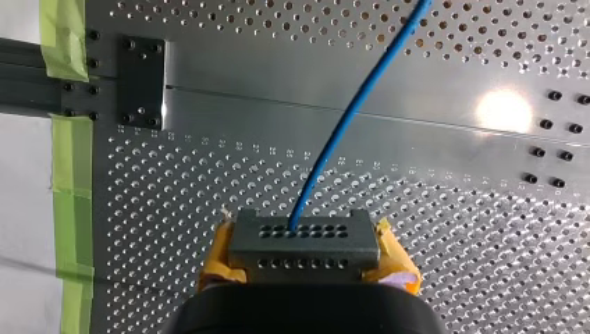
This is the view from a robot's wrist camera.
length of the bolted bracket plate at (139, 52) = 9.7 cm.
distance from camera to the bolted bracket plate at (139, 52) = 46.2 cm.
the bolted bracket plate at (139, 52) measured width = 5.3 cm.
